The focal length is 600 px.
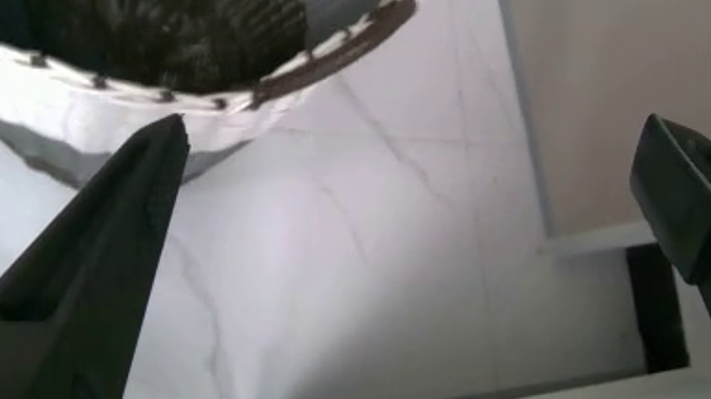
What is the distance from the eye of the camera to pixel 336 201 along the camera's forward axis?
874 mm

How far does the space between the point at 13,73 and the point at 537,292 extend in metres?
0.884

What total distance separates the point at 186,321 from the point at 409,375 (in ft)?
1.098

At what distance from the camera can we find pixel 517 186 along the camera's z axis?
1.050 metres

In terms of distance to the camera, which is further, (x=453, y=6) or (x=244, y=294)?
(x=453, y=6)

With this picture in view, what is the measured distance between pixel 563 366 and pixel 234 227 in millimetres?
615

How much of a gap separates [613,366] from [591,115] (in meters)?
0.453

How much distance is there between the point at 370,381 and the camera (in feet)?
2.818

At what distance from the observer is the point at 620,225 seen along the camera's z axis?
0.957 meters

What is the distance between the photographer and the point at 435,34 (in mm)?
1030

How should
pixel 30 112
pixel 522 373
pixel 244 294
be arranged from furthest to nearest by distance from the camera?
pixel 522 373 → pixel 244 294 → pixel 30 112

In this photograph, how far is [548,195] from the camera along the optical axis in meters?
1.059

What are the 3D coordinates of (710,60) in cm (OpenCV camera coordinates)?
(51.0, -20.0, 83.6)

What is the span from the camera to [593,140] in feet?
3.249

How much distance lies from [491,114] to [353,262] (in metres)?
0.388

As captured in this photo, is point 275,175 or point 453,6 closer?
point 275,175

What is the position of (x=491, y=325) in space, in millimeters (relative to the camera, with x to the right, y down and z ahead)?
(216, 200, 973)

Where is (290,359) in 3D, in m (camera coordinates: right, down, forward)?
(-0.085, 0.207, 0.806)

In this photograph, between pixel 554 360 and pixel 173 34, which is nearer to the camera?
pixel 173 34

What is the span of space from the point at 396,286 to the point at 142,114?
23.18 inches

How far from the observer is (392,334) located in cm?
88.4

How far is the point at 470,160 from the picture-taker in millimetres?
1009

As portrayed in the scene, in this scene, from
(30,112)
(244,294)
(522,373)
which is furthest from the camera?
(522,373)
